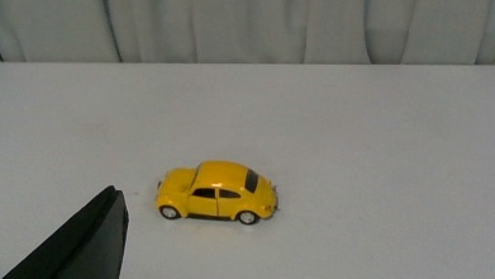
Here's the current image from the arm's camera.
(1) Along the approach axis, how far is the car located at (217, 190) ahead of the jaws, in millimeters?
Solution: 236
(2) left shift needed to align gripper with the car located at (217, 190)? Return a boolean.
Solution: true
